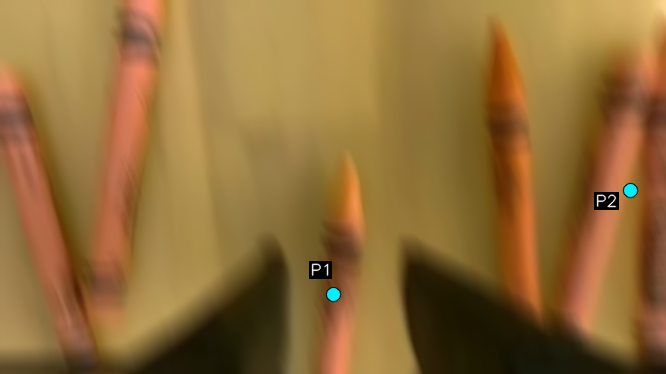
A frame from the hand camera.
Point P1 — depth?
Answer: 4.5 inches, roughly.
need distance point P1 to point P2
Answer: I get 3.1 inches.
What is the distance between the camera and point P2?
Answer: Maybe 4.6 inches.
